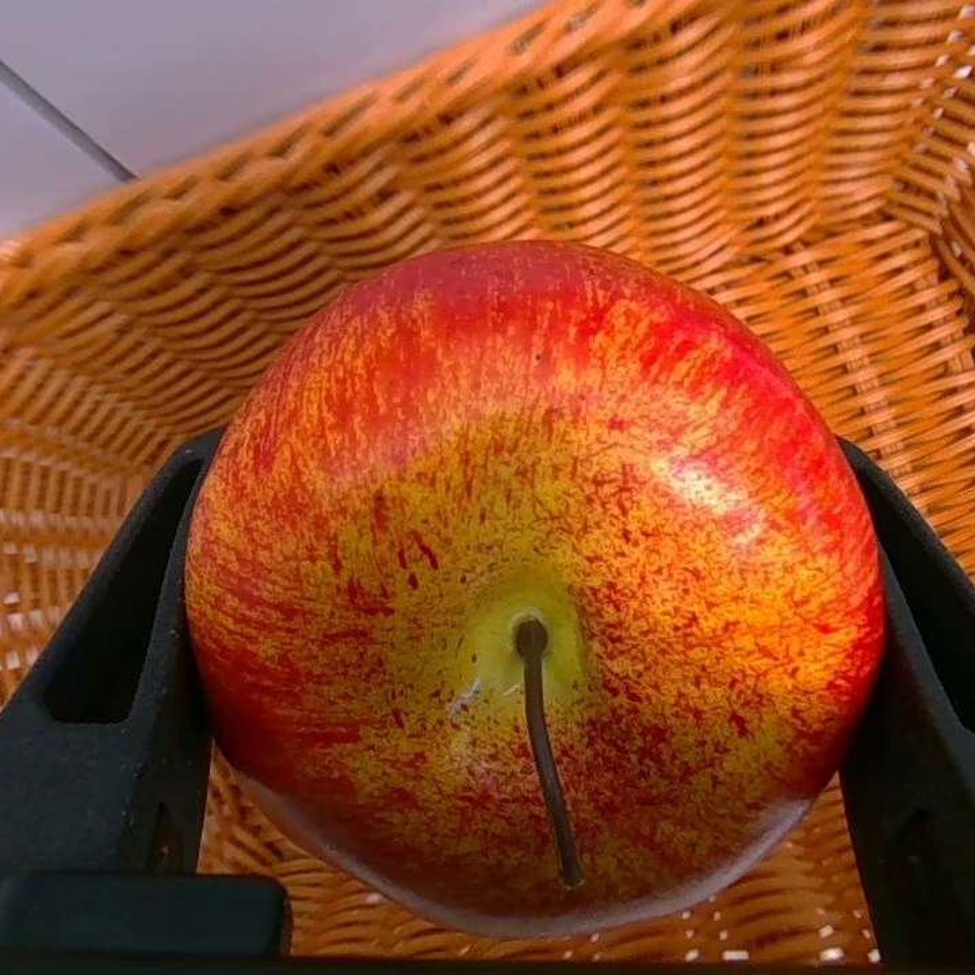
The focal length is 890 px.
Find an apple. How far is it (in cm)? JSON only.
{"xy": [535, 564], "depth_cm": 8.3}
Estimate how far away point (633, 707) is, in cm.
8.6
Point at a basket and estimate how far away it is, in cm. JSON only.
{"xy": [962, 184], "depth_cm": 21.3}
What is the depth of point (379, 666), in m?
0.09
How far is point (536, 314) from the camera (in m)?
0.09
